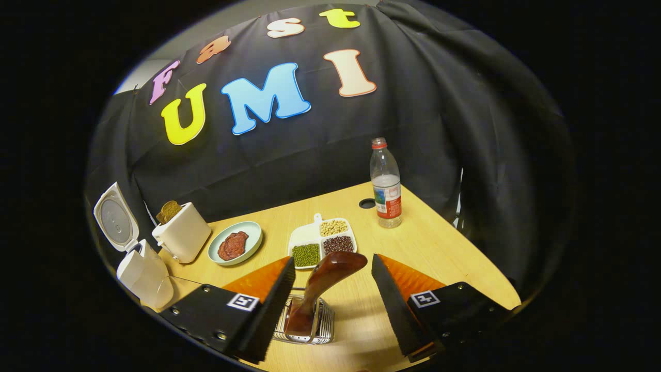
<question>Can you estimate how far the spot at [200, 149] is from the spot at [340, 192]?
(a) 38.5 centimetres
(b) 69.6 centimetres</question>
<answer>b</answer>
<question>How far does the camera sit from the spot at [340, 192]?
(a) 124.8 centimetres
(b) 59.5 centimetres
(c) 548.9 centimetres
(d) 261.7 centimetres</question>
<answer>b</answer>
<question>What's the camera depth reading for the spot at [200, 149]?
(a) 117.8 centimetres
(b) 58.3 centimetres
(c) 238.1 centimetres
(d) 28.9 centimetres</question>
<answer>b</answer>
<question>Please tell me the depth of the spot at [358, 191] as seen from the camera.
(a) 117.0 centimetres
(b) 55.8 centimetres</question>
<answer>b</answer>
